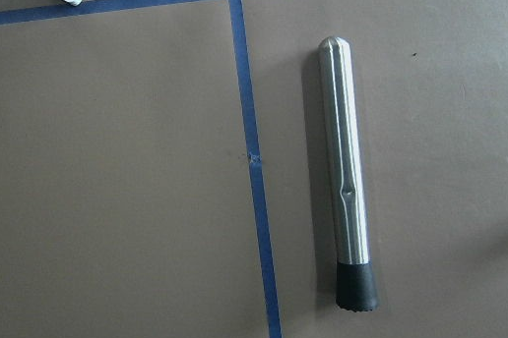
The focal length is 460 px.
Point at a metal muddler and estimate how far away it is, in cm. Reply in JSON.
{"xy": [355, 277], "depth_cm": 34.7}
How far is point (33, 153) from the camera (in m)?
0.356
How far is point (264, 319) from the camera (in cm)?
36.6
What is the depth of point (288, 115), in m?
0.361
